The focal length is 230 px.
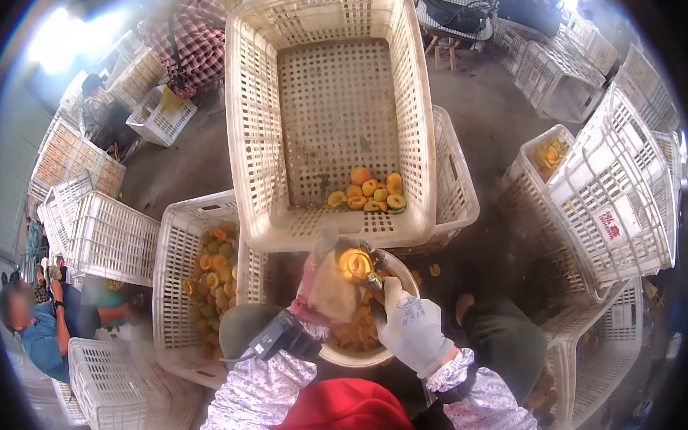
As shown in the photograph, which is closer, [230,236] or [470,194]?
[470,194]

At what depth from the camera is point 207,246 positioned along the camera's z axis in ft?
2.33

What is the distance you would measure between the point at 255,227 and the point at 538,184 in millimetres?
692

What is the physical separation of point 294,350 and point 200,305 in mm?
569

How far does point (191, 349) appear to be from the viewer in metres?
0.55

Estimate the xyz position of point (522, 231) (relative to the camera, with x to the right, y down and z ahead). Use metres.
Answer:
(0.577, 0.042, 0.594)

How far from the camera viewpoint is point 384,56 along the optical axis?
0.54 meters

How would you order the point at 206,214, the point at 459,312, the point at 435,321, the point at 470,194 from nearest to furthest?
1. the point at 435,321
2. the point at 470,194
3. the point at 459,312
4. the point at 206,214

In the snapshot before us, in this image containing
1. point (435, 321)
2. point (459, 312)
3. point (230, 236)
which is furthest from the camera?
point (230, 236)

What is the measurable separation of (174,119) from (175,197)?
1.769 ft

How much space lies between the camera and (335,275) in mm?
282

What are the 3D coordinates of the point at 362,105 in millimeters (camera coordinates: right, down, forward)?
(50, -299, 584)

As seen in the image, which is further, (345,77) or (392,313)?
(345,77)

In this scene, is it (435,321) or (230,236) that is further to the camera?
(230,236)

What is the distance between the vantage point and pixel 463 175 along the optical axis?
48.4 cm

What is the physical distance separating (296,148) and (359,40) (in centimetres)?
36.4

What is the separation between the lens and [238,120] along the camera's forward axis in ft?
1.25

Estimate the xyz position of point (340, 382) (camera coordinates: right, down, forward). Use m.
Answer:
(-0.005, 0.307, 0.351)

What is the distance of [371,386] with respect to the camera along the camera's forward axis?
366mm

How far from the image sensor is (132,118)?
0.99 m

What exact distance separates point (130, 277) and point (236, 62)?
2.672ft

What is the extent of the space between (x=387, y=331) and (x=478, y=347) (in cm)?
17.0

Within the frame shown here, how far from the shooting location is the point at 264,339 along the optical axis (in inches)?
9.23
